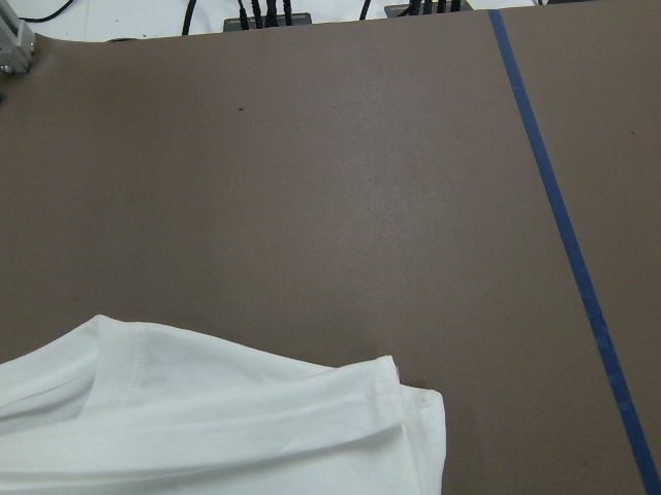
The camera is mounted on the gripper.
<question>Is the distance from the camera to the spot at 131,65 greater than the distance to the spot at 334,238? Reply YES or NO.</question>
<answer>YES</answer>
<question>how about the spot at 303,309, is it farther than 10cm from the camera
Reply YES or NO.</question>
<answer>YES</answer>
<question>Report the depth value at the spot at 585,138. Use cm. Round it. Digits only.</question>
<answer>35</answer>
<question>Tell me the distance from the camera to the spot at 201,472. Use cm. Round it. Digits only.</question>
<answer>26</answer>
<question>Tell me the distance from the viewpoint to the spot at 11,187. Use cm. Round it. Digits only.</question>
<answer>33</answer>
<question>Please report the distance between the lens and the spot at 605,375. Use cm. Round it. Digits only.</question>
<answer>29</answer>
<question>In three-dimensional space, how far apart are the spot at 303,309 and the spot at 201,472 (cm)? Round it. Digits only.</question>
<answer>11</answer>
